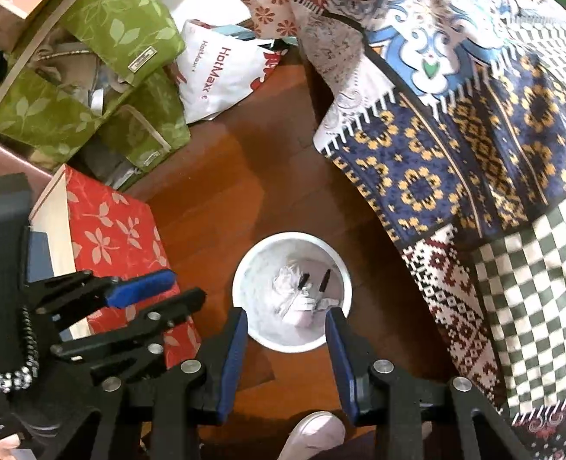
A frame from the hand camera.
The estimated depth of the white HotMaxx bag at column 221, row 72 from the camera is 0.65 metres.
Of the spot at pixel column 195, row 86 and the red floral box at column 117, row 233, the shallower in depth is the red floral box at column 117, row 233.
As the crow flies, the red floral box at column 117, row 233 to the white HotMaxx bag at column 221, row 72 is 0.51 metres.
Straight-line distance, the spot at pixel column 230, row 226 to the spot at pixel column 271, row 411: 0.47 metres.
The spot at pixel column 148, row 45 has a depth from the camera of 0.36 metres.
